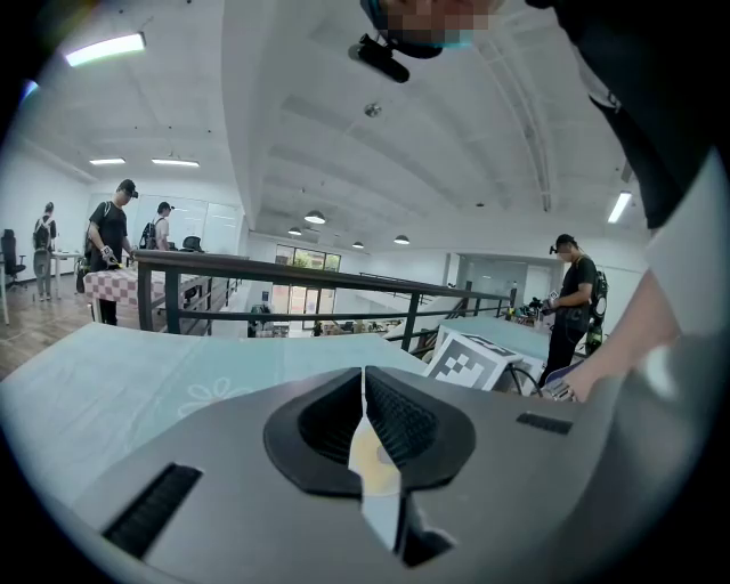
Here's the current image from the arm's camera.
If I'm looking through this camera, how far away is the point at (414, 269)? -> 243.8 inches.
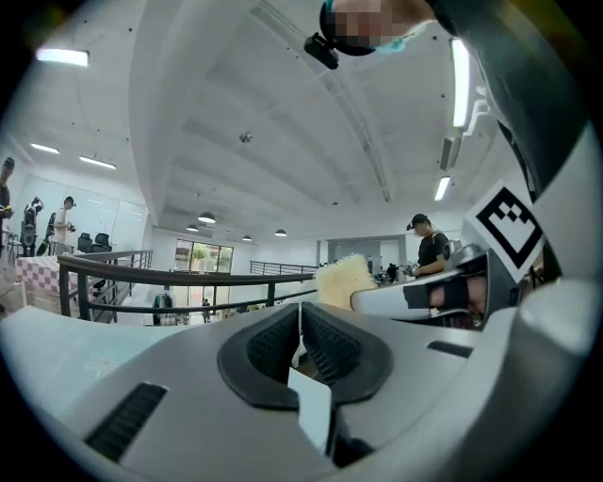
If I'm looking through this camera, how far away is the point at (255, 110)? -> 80.1 inches.
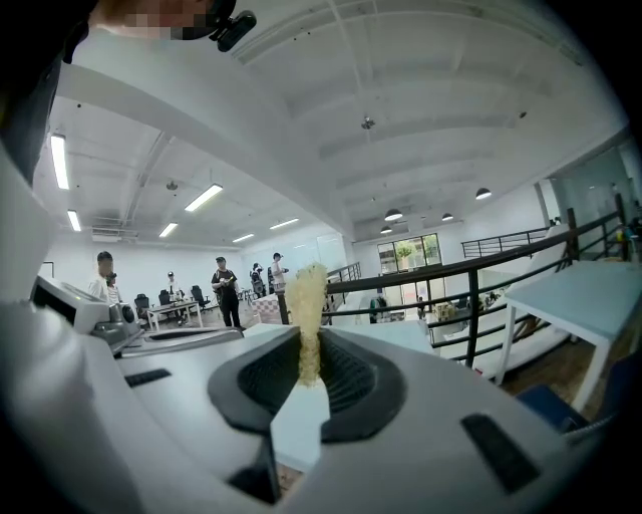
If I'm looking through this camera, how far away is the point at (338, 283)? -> 45.0 inches.
